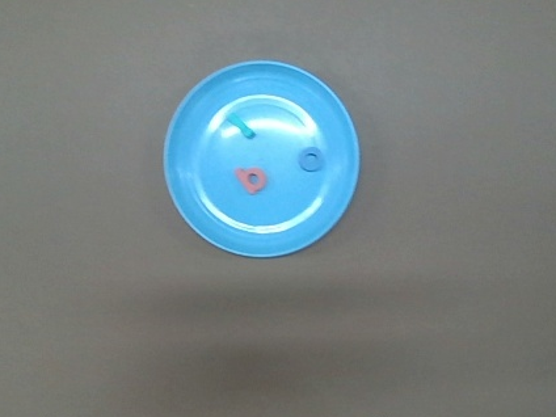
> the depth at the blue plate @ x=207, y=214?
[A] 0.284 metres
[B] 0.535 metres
B
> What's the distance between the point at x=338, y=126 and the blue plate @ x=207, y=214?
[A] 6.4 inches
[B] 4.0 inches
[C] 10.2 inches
A
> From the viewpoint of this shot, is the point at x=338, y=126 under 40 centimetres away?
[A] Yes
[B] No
B
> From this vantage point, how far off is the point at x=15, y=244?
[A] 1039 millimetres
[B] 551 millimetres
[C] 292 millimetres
B
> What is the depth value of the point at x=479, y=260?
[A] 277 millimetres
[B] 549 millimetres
B
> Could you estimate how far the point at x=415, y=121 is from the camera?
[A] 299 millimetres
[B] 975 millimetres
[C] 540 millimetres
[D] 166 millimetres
C
